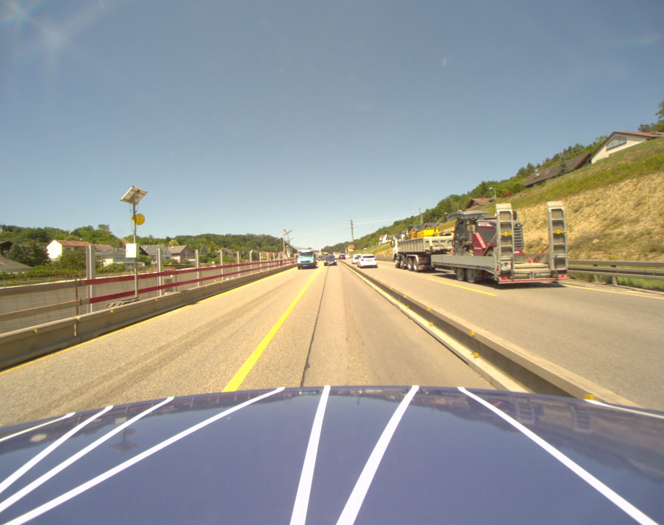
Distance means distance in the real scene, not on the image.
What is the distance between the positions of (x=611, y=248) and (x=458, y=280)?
826 cm

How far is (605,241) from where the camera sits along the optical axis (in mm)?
14834

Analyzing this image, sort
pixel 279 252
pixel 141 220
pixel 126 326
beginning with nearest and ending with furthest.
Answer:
pixel 126 326, pixel 141 220, pixel 279 252

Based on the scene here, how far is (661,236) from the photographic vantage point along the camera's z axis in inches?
496

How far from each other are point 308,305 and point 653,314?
340 inches

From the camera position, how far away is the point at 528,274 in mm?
8603

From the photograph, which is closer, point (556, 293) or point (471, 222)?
point (556, 293)

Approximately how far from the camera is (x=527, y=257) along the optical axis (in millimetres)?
8605

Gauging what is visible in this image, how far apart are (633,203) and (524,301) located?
51.0 feet

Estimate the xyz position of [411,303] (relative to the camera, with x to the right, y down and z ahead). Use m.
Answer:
(1.81, 0.93, 6.02)

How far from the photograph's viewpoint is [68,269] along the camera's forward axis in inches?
2154

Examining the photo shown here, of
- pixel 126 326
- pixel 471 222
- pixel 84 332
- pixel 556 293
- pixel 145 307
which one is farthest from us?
pixel 471 222

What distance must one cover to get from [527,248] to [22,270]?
7292 centimetres

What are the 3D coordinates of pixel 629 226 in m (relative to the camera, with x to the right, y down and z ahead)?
(16.53, -2.00, 14.72)

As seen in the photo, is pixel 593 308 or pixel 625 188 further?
pixel 625 188

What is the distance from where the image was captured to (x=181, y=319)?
24.2 feet

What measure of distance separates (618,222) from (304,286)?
61.7 ft

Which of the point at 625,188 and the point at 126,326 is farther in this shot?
the point at 625,188

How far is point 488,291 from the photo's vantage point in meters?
10.2

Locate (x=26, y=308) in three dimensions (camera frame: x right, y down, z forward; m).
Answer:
(-32.45, 4.83, 27.28)

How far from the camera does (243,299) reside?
10.4 metres

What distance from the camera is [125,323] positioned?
631 cm

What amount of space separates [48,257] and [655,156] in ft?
360
